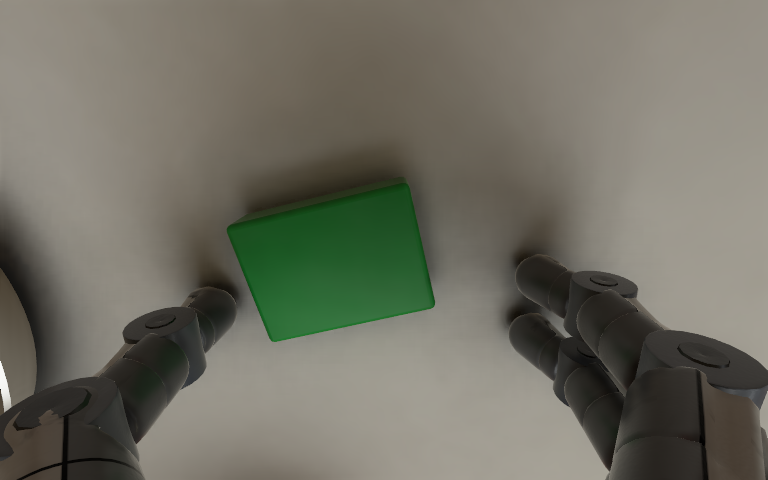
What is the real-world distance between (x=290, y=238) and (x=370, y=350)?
0.197 ft

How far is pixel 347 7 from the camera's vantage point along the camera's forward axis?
0.332 feet

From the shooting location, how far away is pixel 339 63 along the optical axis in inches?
4.16

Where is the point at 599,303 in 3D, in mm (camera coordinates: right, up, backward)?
(55, -16, -88)

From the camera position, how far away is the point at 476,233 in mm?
123

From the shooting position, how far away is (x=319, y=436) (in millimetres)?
152

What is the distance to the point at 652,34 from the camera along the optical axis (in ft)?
0.34

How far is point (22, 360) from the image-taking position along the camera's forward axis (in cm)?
12.4

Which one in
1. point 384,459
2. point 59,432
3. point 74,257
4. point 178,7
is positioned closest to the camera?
point 59,432

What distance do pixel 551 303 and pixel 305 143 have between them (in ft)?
0.30

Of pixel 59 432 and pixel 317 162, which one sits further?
pixel 317 162

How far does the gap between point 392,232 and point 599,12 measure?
89 mm

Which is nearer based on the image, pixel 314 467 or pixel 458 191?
pixel 458 191

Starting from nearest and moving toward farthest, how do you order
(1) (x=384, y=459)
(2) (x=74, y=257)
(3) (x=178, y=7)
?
(3) (x=178, y=7)
(2) (x=74, y=257)
(1) (x=384, y=459)

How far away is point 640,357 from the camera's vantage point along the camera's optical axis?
0.229ft

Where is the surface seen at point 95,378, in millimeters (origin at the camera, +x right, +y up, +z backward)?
(-64, -31, -76)

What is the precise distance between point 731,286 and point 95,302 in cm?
24.0

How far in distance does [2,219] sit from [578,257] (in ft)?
0.68

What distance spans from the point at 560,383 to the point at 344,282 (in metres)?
0.07

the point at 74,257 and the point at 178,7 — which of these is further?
the point at 74,257

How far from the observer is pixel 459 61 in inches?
4.16

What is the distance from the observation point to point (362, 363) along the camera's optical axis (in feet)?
0.46

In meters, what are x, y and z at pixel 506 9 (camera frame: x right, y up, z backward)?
(0.036, 0.068, -0.101)
